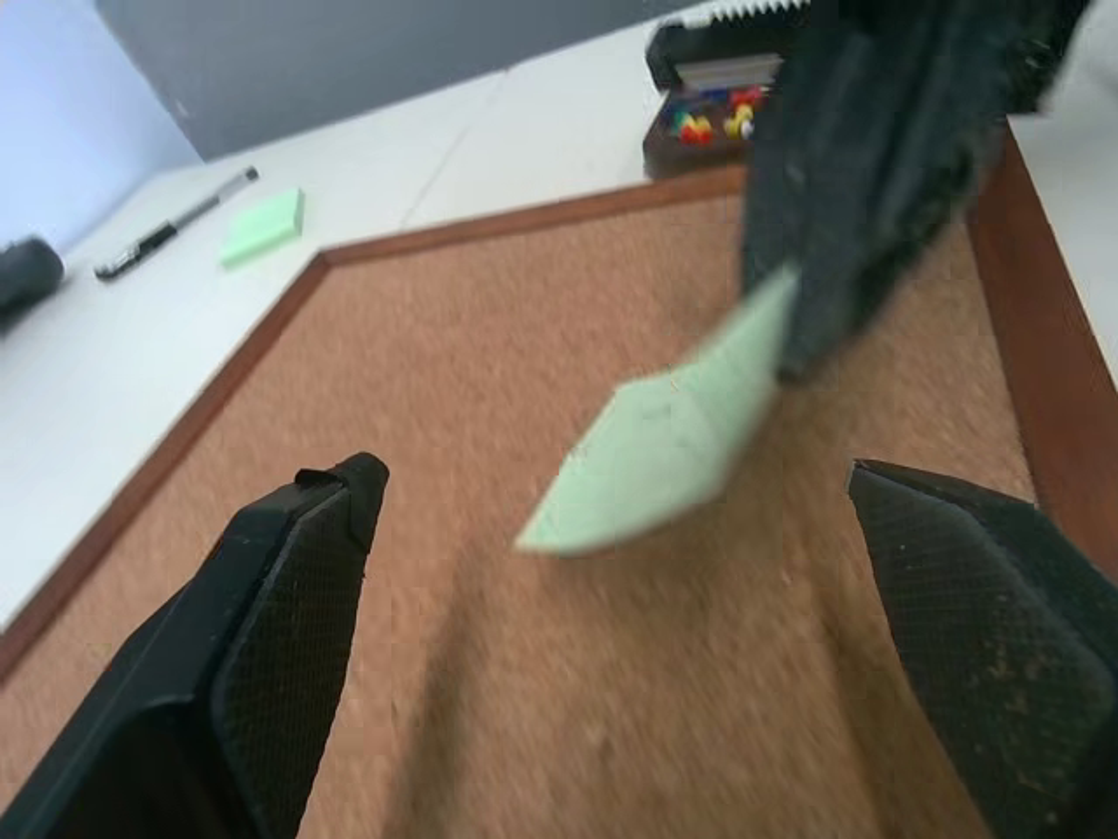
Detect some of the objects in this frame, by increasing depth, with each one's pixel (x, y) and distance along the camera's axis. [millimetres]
brown cork board: [731, 670], 128 mm
green sticky note pad: [276, 221], 433 mm
black marker pen: [140, 250], 496 mm

